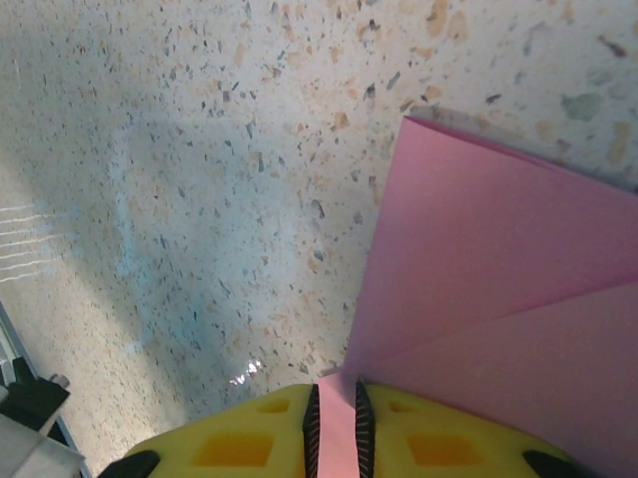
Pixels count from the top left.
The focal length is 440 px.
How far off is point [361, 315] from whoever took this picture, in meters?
0.089 m.
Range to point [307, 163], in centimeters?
9.5 cm.
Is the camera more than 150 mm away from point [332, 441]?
Nope.
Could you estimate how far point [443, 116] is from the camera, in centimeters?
7.0 cm.
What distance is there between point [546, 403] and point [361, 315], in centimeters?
3.7 cm.
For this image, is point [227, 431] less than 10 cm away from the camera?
Yep.
